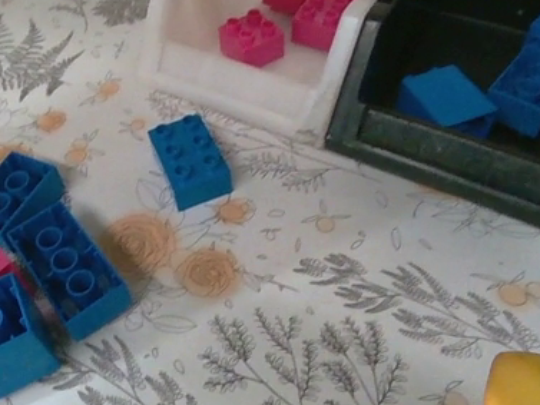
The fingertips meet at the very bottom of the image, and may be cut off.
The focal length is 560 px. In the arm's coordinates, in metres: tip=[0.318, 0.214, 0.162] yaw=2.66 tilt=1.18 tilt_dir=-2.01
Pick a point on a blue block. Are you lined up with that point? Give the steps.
Blue block: pixel (2, 351)
Going straight down, the gripper lands: below the picture
Gap right in the picture ≈ -0.091 m
Gap up in the picture ≈ 0.061 m
Picture right, in the arm's axes = (cos(yaw), sin(yaw)) = (cos(2.66), sin(2.66)) = (-0.886, 0.463)
Picture up, in the arm's axes = (-sin(yaw), cos(yaw)) = (-0.463, -0.886)
Move = gap right × picture right + gap up × picture up = -0.091 × (-0.886, 0.463) + 0.061 × (-0.463, -0.886) = (0.052, -0.096) m
New position = tip + move = (0.318, 0.214) + (0.052, -0.096) = (0.370, 0.118) m
Distance to move = √(0.052² + (-0.096)²) = 0.109 m
Lined up (within 0.02 m)? 0.109 ≥ 0.02, so no
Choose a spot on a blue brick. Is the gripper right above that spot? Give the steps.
Blue brick: pixel (85, 288)
Going straight down, the gripper lands: below the picture
Gap right in the picture ≈ -0.071 m
Gap up in the picture ≈ 0.103 m
Picture right, in the arm's axes = (cos(yaw), sin(yaw)) = (cos(2.66), sin(2.66)) = (-0.886, 0.463)
Picture up, in the arm's axes = (-sin(yaw), cos(yaw)) = (-0.463, -0.886)
Move = gap right × picture right + gap up × picture up = -0.071 × (-0.886, 0.463) + 0.103 × (-0.463, -0.886) = (0.015, -0.124) m
New position = tip + move = (0.318, 0.214) + (0.015, -0.124) = (0.333, 0.090) m
Distance to move = √(0.015² + (-0.124)²) = 0.125 m
Lined up (within 0.02 m)? 0.125 ≥ 0.02, so no
